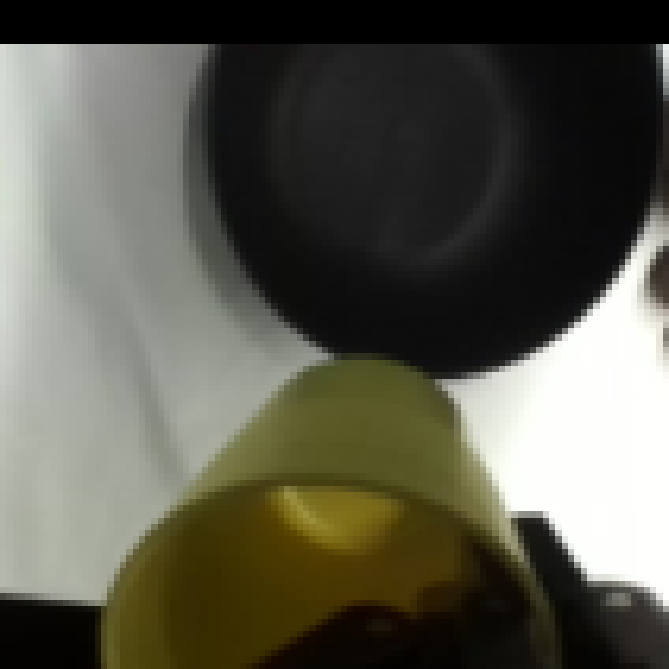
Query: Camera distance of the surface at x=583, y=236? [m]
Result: 0.319 m
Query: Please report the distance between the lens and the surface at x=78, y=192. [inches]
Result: 12.7 in
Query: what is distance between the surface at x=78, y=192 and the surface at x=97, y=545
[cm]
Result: 15.8 cm
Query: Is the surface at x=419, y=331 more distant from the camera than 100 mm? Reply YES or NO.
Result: YES
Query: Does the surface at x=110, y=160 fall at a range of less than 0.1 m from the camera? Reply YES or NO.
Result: NO
